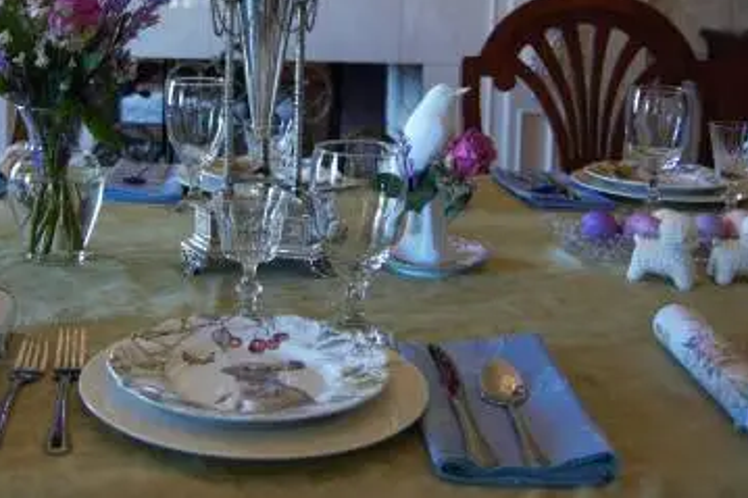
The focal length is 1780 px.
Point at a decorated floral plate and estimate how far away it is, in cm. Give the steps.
Location: (248, 369)
Opposite edges: (107, 363), (388, 374)
Size in the image = √((388 - 107)² + (374 - 363)²) = 281 px
Physical size ≈ 23.1 cm
Depth = focal length · physical size / size in the image = 1780 · 23.1 / 281 = 146.3 cm
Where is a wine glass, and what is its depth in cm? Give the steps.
Location: (357, 217)
Opposite edges: (355, 140), (361, 334)
Size in the image = √((361 - 355)² + (334 - 140)²) = 194 px
Physical size ≈ 17.1 cm
Depth = focal length · physical size / size in the image = 1780 · 17.1 / 194 = 156.9 cm
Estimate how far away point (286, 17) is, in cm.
184.8
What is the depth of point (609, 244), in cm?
189.5
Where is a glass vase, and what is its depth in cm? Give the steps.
Location: (55, 188)
Opposite edges: (46, 109), (61, 263)
Size in the image = √((61 - 46)² + (263 - 109)²) = 155 px
Physical size ≈ 16.1 cm
Depth = focal length · physical size / size in the image = 1780 · 16.1 / 155 = 184.9 cm
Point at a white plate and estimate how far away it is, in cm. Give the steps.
Location: (255, 440)
Opposite edges: (84, 403), (417, 419)
Size in the image = √((417 - 84)² + (419 - 403)²) = 333 px
Physical size ≈ 25.8 cm
Depth = focal length · physical size / size in the image = 1780 · 25.8 / 333 = 137.9 cm
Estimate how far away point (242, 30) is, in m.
1.86
